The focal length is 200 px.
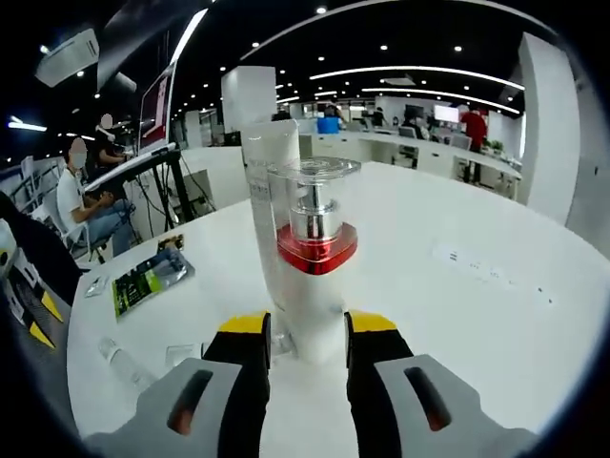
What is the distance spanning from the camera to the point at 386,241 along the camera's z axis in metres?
0.312

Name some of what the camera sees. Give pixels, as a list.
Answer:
- tube [263,181]

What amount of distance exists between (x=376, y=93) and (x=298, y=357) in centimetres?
579.0

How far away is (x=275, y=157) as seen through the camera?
0.112 metres

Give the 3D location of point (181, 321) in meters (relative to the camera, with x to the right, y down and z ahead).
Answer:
(-0.148, 0.113, 0.185)

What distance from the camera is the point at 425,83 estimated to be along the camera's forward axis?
369.9cm

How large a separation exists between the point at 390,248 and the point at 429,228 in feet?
0.385

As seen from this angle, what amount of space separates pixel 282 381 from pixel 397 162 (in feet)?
12.905

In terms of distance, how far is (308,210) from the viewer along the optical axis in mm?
88

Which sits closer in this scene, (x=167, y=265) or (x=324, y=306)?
(x=324, y=306)

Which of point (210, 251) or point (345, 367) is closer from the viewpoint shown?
point (345, 367)

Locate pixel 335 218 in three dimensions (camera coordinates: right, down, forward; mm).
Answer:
(14, -3, 93)

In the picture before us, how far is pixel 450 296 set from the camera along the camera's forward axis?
194mm

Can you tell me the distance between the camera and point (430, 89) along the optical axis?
3704 millimetres

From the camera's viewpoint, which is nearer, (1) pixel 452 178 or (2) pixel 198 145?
(1) pixel 452 178

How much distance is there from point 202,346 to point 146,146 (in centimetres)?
64.8

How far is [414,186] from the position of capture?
55.8 centimetres

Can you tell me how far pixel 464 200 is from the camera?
0.455 metres
